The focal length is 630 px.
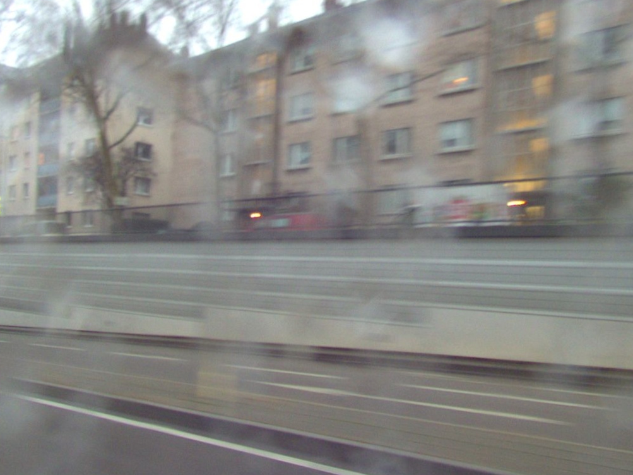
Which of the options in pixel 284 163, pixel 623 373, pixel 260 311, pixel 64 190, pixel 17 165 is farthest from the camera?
pixel 17 165

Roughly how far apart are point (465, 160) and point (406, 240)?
15.6m

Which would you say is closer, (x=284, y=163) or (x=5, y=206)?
(x=284, y=163)

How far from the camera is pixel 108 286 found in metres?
23.5

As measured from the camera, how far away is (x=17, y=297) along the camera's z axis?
91.9 feet

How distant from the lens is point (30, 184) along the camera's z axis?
5830 centimetres

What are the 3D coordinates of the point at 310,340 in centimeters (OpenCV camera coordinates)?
(-16, 268, 1685)

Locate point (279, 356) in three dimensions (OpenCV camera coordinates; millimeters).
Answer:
(-1020, 3224, 17329)

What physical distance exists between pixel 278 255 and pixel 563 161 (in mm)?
14910

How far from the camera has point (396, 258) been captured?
614 inches

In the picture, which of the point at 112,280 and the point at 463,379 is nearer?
the point at 463,379

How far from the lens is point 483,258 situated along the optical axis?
14.2 meters

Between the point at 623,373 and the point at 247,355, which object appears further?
the point at 247,355

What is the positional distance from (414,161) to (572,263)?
19.1m

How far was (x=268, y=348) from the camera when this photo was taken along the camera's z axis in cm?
1709

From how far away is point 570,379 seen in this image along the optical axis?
12.2m

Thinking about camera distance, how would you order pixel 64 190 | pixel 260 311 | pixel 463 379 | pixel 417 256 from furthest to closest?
1. pixel 64 190
2. pixel 260 311
3. pixel 417 256
4. pixel 463 379

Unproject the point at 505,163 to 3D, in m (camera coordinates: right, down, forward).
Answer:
(8.28, -3.12, 28.36)

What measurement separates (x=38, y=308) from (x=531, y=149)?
73.5 feet

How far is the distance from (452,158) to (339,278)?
613 inches

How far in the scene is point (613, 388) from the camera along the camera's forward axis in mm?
12169

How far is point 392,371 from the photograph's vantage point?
15.3 m

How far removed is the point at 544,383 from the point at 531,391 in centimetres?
33
